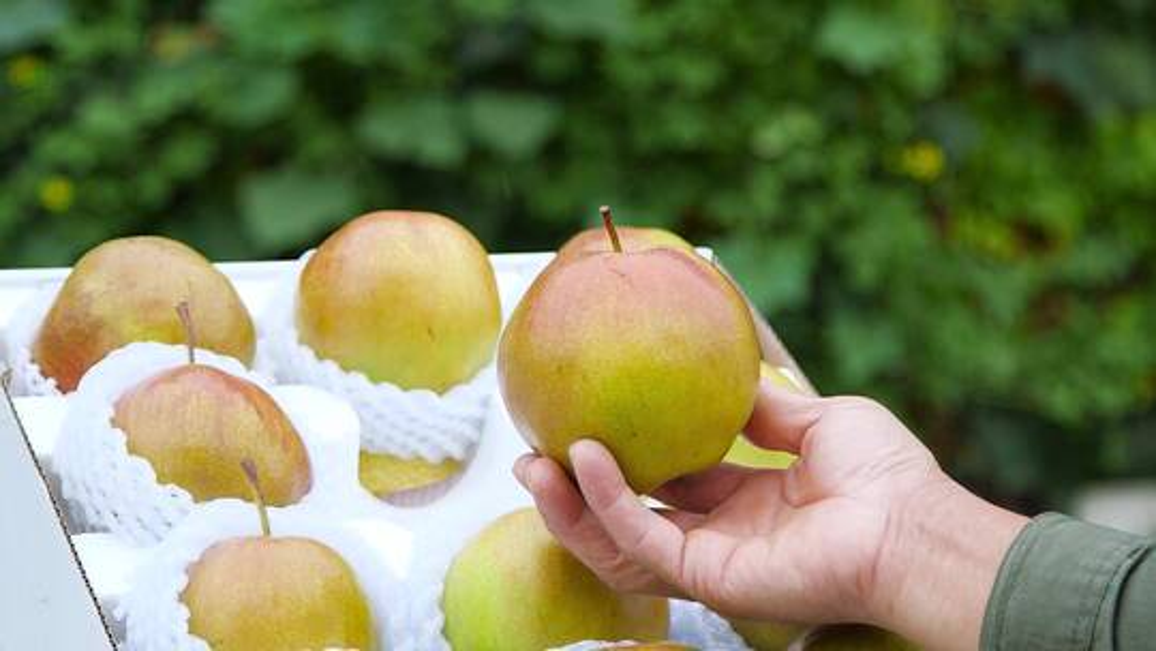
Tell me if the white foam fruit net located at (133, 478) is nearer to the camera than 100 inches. yes
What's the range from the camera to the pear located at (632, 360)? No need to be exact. 37 inches
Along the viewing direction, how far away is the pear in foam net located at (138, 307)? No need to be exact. 44 inches
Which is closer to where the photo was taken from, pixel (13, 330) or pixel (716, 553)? pixel (716, 553)
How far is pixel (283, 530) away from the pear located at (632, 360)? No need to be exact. 6 inches
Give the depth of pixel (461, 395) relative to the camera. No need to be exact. 45 inches
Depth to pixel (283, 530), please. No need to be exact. 40 inches
